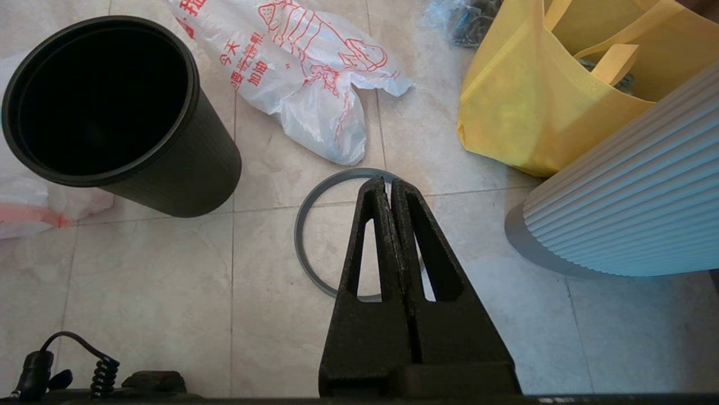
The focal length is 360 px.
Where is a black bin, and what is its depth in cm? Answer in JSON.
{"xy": [113, 127], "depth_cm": 62.2}
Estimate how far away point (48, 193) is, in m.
0.554
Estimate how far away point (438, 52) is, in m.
0.782
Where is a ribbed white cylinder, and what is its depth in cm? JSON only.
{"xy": [622, 214], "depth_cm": 39.8}
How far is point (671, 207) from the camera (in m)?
0.343
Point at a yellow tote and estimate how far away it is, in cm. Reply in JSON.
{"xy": [542, 108], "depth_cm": 52.5}
